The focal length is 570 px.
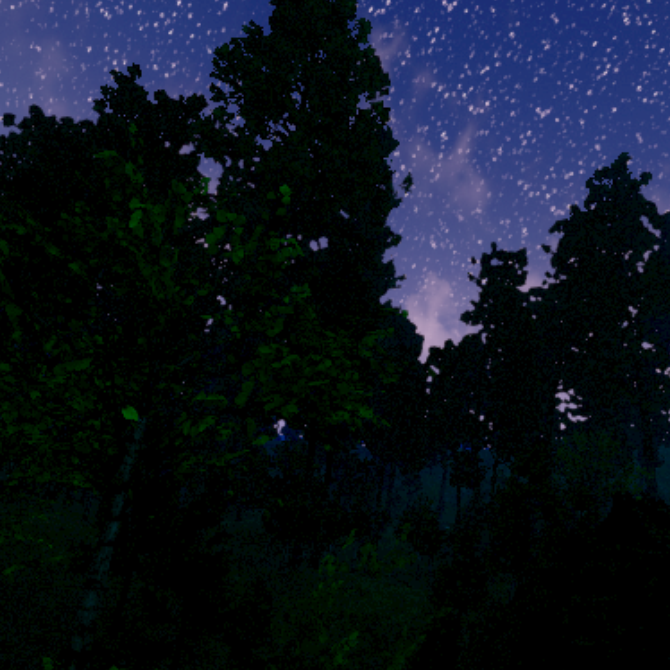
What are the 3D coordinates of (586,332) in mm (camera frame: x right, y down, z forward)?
(27920, -316, 60795)

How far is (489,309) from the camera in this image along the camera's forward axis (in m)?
64.4

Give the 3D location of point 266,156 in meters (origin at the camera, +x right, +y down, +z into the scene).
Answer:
(-5.47, -14.63, 48.11)

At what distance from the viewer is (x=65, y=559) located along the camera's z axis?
13.9 m

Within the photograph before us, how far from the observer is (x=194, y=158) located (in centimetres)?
5431

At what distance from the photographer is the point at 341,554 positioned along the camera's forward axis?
67.8 meters

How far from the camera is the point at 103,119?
171 ft

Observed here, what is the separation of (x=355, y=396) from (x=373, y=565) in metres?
7.61

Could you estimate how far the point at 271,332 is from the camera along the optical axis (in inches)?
678

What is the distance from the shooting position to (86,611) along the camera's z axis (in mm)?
12993

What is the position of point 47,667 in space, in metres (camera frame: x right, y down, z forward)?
(-2.40, 2.81, 5.12)

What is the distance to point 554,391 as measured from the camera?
2436 inches

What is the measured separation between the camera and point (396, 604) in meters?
37.0
